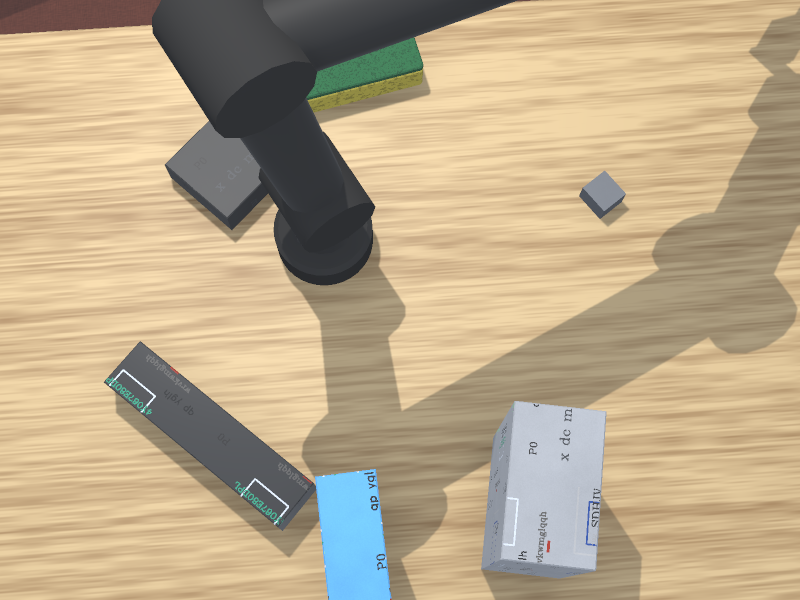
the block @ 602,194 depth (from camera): 89.8 centimeters.
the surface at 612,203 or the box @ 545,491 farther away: The surface at 612,203.
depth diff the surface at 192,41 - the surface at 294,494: -27.2 centimeters.
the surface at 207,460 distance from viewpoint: 81.9 centimeters.
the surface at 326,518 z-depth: 66.5 centimeters.
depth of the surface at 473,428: 86.5 centimeters.
